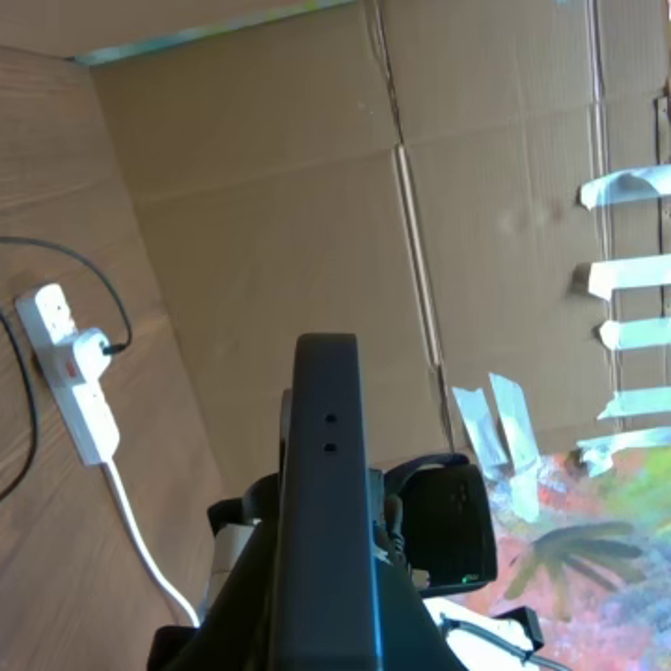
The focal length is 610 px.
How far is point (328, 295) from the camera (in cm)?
102.1
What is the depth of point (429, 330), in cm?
103.7
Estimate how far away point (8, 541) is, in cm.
53.5
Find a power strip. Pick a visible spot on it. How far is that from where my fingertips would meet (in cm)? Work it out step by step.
Where the fingertips would meet: at (323, 550), depth ≈ 9.5 cm
Power strip: at (56, 338), depth ≈ 62.8 cm
Forward = object depth - fingertip depth = 62.8 - 9.5 = 53.3 cm
Right of the fingertips ≈ -28.2 cm
Down from the fingertips ≈ -3.2 cm
Distance = √(forward² + right² + down²) = √(53.3² + (-28.2)² + (-3.2)²) = 60.4 cm
